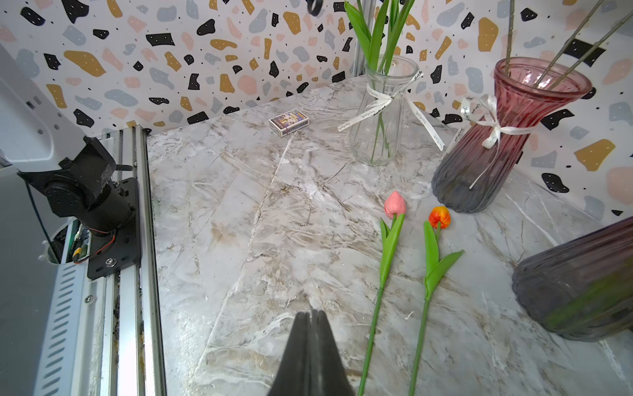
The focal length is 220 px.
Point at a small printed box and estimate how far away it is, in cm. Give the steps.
Pixel: (288, 122)
Endpoints: (273, 129), (305, 114)
Span in the image = √((305 - 273)² + (129 - 114)²) = 35 px
Actual span ≈ 9.4 cm
Distance = focal length × actual span / span in the image = 220 × 9.4 / 35 = 59.1 cm
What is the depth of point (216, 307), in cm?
31.8
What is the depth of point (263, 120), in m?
0.61
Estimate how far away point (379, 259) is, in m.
0.36
